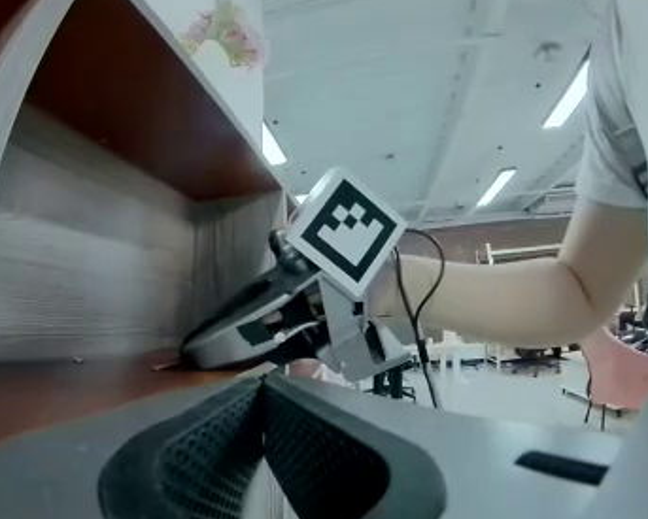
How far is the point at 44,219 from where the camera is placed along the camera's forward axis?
155mm

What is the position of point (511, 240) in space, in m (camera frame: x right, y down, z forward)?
(3.175, -0.277, 4.562)

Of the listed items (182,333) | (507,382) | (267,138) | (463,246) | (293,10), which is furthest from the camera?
(463,246)

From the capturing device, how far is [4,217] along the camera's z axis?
0.400 ft

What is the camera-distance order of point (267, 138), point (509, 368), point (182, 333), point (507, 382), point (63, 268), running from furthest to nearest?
point (509, 368) > point (507, 382) > point (267, 138) > point (182, 333) > point (63, 268)

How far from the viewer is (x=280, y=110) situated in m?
2.35

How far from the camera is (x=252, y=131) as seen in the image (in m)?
0.67

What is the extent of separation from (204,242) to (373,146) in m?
3.08

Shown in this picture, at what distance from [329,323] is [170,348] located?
0.22 m

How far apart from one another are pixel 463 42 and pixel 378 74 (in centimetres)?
71.2

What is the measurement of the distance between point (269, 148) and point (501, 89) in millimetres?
2174

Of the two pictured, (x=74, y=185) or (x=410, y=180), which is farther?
(x=410, y=180)

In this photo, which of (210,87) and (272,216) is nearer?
(210,87)

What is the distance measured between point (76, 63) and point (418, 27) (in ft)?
7.34

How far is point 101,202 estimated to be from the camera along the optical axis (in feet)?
0.70

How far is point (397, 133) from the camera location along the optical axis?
9.428 feet

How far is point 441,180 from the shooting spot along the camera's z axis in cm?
390.2

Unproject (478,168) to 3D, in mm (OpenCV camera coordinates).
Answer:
(2128, -1177, 3634)

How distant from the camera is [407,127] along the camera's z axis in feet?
9.11

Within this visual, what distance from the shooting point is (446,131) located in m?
2.78

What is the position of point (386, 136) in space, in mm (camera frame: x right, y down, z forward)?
(703, -1300, 2919)

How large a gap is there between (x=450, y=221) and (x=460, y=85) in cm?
305.6

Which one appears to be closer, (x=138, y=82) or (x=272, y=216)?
(x=138, y=82)
